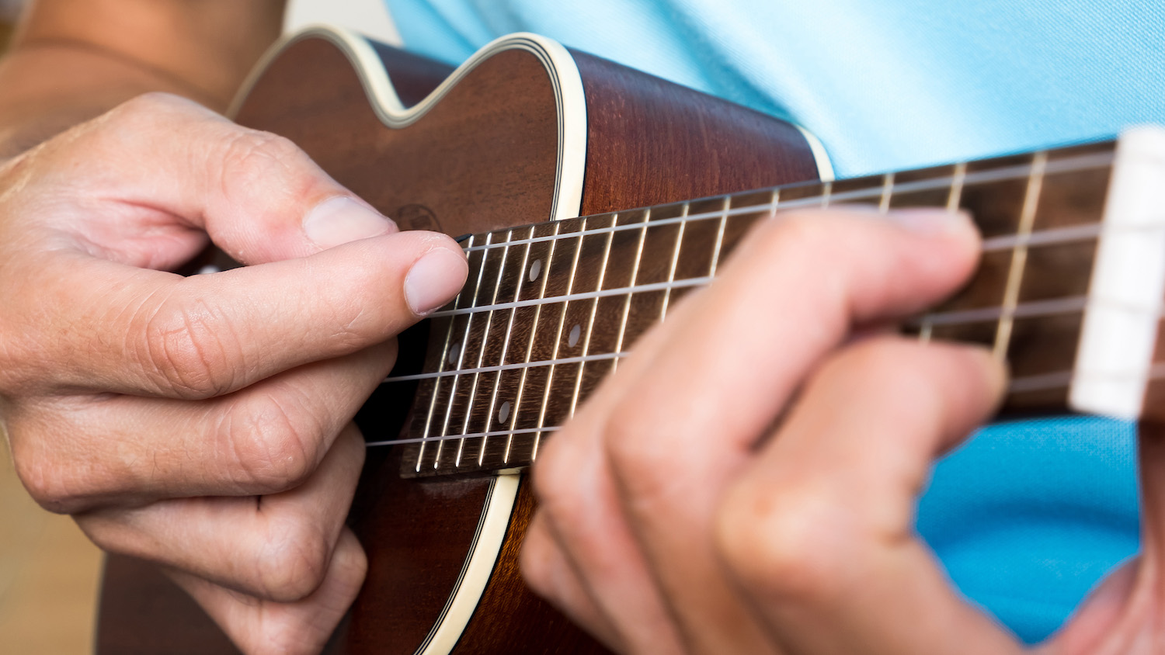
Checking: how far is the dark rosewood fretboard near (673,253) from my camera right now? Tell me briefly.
31.6 centimetres, roughly.
